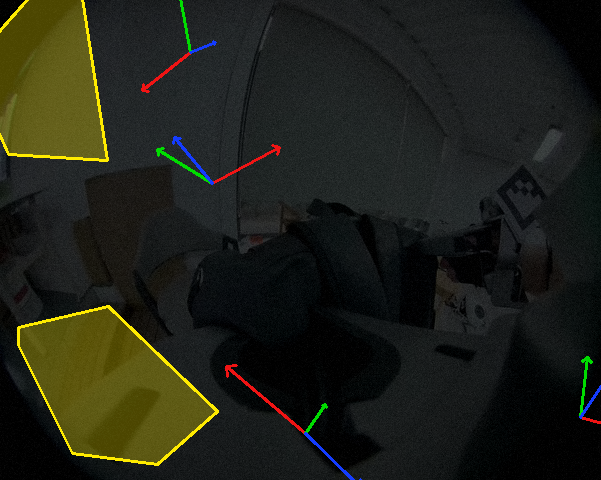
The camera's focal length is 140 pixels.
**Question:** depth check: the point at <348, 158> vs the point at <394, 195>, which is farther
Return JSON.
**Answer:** {"estimate": "point at <394, 195>"}

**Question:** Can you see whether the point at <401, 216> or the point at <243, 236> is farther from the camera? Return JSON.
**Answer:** {"estimate": "point at <401, 216>"}

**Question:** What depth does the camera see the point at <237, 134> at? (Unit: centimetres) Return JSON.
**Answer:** {"estimate_cm": 62}

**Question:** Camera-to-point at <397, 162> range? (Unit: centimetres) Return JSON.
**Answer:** {"estimate_cm": 148}

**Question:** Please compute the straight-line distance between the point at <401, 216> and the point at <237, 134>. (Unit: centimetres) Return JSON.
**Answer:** {"estimate_cm": 240}

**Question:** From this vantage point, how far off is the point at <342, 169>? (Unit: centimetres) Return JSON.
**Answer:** {"estimate_cm": 123}

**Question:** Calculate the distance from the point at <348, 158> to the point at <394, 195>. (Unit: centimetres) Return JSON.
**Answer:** {"estimate_cm": 102}

